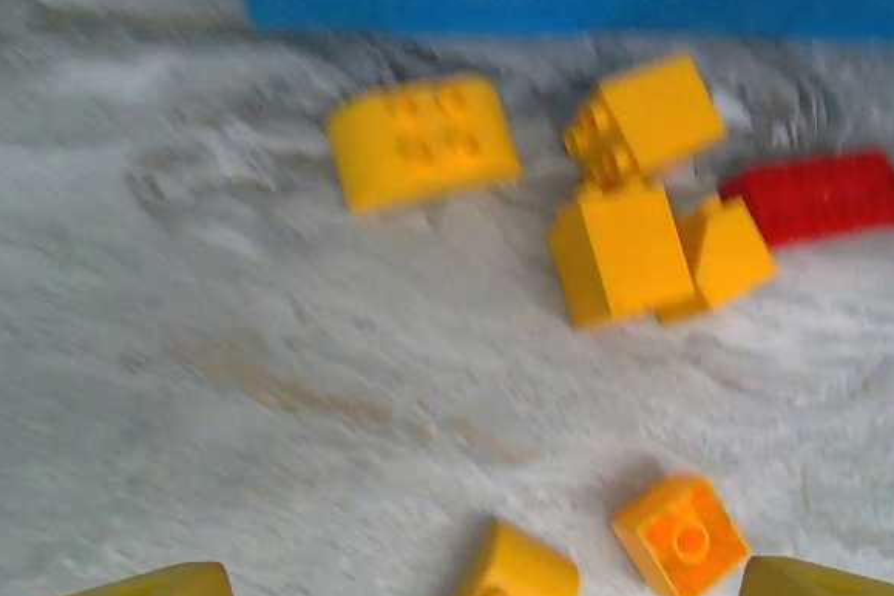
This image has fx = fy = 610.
To grab the orange-yellow brick at (677, 533), should the gripper head right or left in the camera's view?
Answer:
right
With y measured upward from the image's bottom edge, which of the yellow brick at (413, 141) or the orange-yellow brick at (677, 533) comes first when sorting by y ascending?
Answer:
the orange-yellow brick
After the wrist spins the camera half a turn around its viewing axis, where would the orange-yellow brick at (677, 533) be relative to the yellow brick at (413, 141): right or left?
Answer:
left
